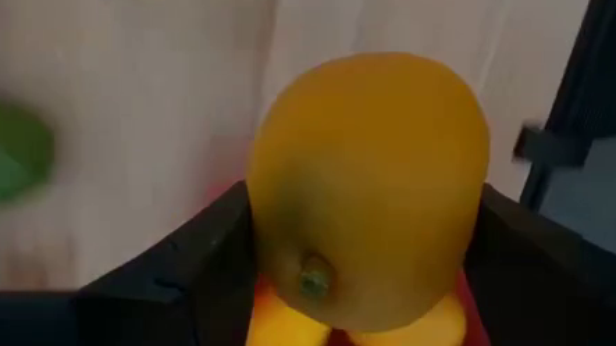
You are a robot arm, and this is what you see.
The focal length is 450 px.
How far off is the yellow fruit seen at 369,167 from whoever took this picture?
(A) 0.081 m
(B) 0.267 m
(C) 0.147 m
(A) 0.081 m

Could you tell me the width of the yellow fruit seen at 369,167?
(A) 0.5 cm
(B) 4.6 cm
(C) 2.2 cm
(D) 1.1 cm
(B) 4.6 cm

